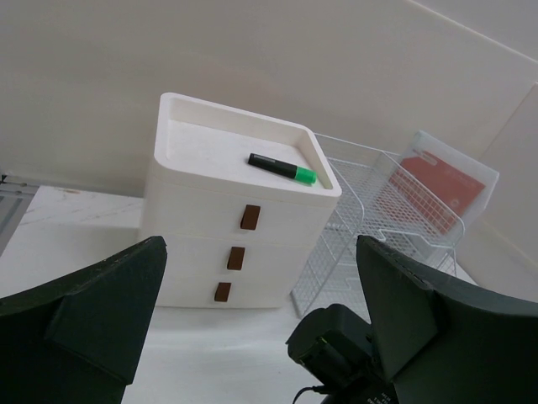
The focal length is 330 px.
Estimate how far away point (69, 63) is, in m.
0.58
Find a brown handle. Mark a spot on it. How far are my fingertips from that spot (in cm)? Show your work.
Where the fingertips would meet: pixel (258, 242), depth ≈ 14.9 cm
Brown handle: pixel (249, 220), depth ≈ 44.7 cm
Forward = object depth - fingertip depth = 44.7 - 14.9 = 29.8 cm
Right of the fingertips ≈ -2.4 cm
Down from the fingertips ≈ 0.3 cm
Distance = sqrt(forward^2 + right^2 + down^2) = sqrt(29.8^2 + (-2.4)^2 + 0.3^2) = 29.9 cm
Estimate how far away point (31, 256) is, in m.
0.52
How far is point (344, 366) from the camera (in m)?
0.30
